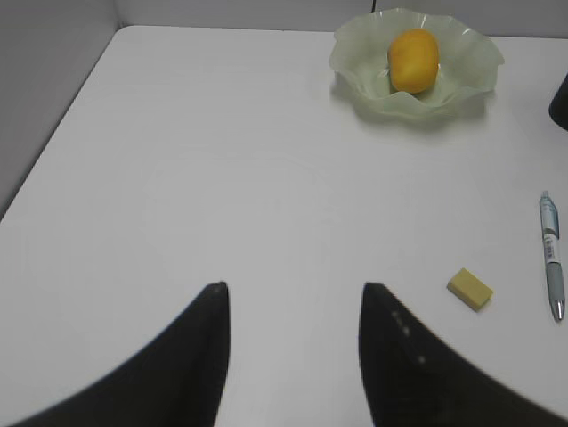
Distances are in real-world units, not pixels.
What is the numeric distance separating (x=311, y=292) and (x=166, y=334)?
309 mm

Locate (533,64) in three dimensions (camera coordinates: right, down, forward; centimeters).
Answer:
(35.3, -21.0, 61.7)

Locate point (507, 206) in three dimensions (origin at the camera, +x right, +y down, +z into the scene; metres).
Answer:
(0.230, -0.008, 0.454)

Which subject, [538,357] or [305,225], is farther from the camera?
[305,225]

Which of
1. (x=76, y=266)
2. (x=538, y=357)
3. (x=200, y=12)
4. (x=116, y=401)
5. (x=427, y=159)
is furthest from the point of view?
(x=200, y=12)

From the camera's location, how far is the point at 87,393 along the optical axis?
0.071 meters

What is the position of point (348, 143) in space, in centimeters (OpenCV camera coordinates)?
(7.6, -8.2, 51.5)

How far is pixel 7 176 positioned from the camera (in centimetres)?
45.8

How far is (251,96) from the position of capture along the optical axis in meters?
0.575

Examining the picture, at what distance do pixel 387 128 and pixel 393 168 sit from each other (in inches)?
2.66

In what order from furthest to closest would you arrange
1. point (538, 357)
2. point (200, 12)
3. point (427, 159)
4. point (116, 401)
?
1. point (200, 12)
2. point (427, 159)
3. point (538, 357)
4. point (116, 401)

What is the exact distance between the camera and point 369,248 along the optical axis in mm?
422

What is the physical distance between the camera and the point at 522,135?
0.522m

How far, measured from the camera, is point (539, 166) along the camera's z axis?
1.607ft

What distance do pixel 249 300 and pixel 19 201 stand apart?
27.0 cm

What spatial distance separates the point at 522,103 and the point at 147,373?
0.609 meters

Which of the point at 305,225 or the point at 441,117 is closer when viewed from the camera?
the point at 305,225

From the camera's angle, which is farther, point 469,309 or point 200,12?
point 200,12

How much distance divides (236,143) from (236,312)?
0.708ft

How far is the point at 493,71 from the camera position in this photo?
0.519 metres

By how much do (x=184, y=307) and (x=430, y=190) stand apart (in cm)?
27.8

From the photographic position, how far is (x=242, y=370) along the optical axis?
1.149ft

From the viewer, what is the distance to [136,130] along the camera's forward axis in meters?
0.532
